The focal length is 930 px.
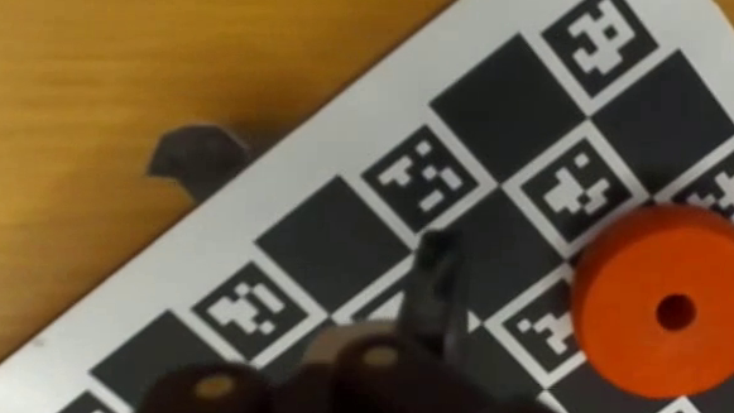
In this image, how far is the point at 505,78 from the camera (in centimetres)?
15.7

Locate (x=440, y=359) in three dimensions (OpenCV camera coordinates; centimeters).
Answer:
(1.0, 2.0, 12.6)

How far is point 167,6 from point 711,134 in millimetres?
103

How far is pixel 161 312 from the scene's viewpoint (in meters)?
0.179

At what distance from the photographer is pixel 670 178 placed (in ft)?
0.537

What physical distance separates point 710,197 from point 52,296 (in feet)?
0.433

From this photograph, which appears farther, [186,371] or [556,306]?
[556,306]

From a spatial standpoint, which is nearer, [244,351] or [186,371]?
[186,371]

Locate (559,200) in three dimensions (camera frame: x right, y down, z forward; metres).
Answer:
(0.035, -0.001, 0.166)

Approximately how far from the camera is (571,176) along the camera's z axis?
16.4cm

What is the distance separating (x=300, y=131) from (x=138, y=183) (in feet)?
0.147

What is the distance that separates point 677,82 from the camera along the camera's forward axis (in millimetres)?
156

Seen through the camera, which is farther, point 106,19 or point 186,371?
point 106,19

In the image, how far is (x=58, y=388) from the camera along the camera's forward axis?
0.611 ft

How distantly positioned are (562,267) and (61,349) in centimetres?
9.2

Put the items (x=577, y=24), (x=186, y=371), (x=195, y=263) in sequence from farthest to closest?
(x=195, y=263), (x=577, y=24), (x=186, y=371)

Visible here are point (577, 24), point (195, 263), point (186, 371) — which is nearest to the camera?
point (186, 371)

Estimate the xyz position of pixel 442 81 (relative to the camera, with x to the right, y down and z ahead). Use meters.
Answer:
(0.013, -0.021, 0.158)

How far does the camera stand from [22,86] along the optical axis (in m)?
0.188

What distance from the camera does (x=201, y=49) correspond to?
182 mm

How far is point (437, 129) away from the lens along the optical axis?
0.162 meters

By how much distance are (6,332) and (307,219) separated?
0.075 m
